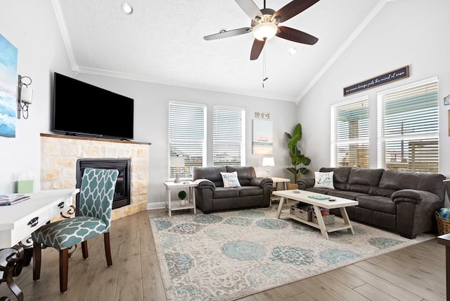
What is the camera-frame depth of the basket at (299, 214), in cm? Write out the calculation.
Edges: (289, 209), (312, 216)
True span across the line of sight ≈ 38.2 cm
Span in the image = √((312 − 289)² + (216 − 209)²) = 24 px
Focal length ≈ 220 px
Distance = focal length × true span / span in the image = 220 × 38.2 / 24 = 350.2 cm
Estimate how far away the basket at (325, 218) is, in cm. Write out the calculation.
Edges: (312, 220), (335, 219)
True span across the line of sight ≈ 34.8 cm
Span in the image = √((335 − 312)² + (220 − 219)²) = 23 px
Distance = focal length × true span / span in the image = 220 × 34.8 / 23 = 332.9 cm
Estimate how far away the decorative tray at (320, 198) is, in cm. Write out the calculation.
Edges: (308, 197), (330, 198)
True span across the line of sight ≈ 35.1 cm
Span in the image = √((330 − 308)² + (198 − 197)²) = 22 px
Distance = focal length × true span / span in the image = 220 × 35.1 / 22 = 351.0 cm
